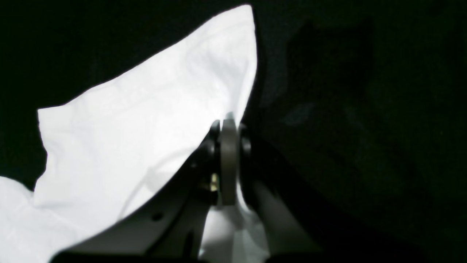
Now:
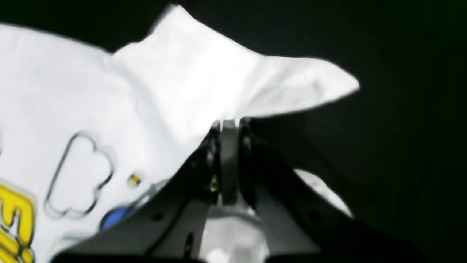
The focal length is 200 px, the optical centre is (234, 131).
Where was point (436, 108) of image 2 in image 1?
out of view
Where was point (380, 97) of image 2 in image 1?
[403, 126]
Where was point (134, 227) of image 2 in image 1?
on the gripper
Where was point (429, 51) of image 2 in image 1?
out of view
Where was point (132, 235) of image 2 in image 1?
on the gripper
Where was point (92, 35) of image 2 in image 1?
[9, 156]
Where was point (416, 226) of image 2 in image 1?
out of view
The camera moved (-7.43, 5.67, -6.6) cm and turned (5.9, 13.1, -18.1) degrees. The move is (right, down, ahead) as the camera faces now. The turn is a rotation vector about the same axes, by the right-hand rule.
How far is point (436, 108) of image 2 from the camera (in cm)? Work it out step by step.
In image 1: out of view, so can't triangulate
Depth by eye ≈ 16.8 cm
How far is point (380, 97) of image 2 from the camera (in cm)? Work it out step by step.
In image 1: (403, 126)
Lens distortion: small
Corrected for the turn = (403, 126) rotated by (-5.9, -13.1, 18.1) degrees = (330, 185)
Parallax in y = 185 − 97 = 88 px
Pixels from centre = 185 − 131 = 54 px
Depth = (focal length × move down − pixels from centre × move ahead) / parallax = (200 × 5.67 − 54 × (-6.6)) / 88 = (1134 − (-356.4)) / 88 = 1490.4 / 88 = 16.9 cm
